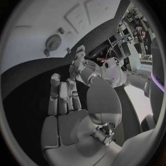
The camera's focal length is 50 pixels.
Relative to the camera, the gear at pixel (53, 42) sits at a depth of 116 mm.
Along the camera's viewing axis, the spot at pixel (54, 64) is 288 mm out.
From where the picture was taken, the spot at pixel (82, 33) is about 188 mm away.
From the viewpoint of this photo, the spot at pixel (78, 43) is 267 mm away.
